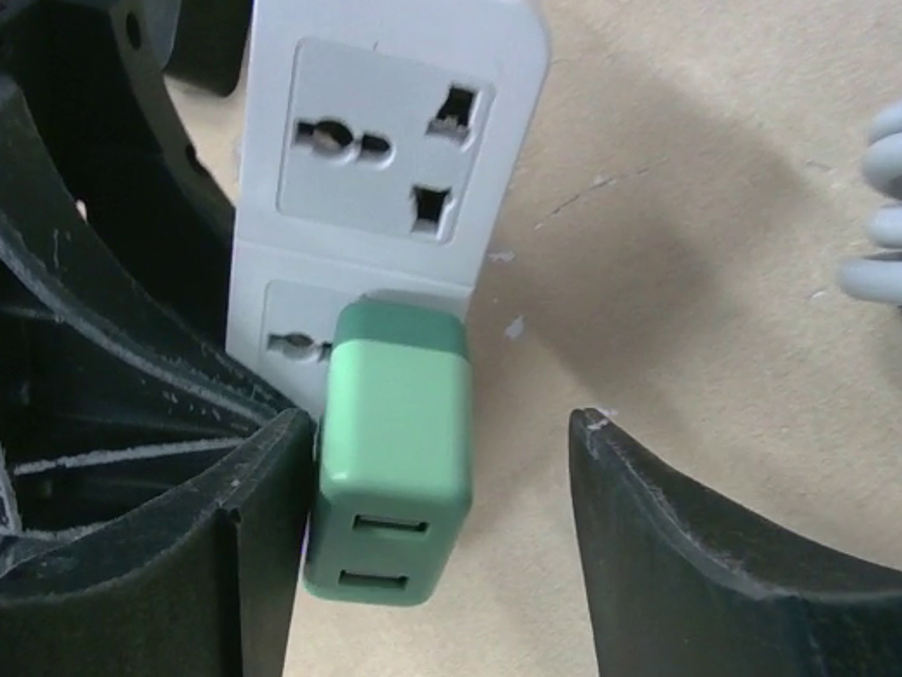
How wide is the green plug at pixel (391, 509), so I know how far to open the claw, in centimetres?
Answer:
My estimate is 2.5 cm.
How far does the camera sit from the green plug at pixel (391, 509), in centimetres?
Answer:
Around 12.3 cm.
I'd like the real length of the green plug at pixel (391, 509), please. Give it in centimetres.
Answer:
It's 5.5 cm long.
